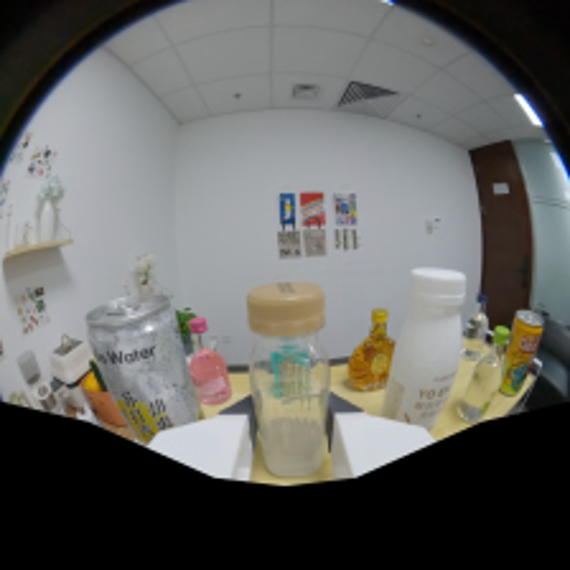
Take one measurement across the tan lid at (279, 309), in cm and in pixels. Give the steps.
True span: about 3.0 cm
Endpoints: (248, 309), (324, 309)
Span in the image = 324 - 248 = 76 px
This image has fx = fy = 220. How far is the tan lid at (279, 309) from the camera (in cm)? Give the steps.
Depth = focal length * true span / span in the image = 220 * 3.0 / 76 = 8.7 cm
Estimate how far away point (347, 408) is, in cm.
9.9
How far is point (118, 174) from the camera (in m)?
0.883
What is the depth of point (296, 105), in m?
1.568
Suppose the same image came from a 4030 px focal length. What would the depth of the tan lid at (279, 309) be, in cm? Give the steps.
Depth = focal length * true span / span in the image = 4030 * 3.0 / 76 = 159.1 cm
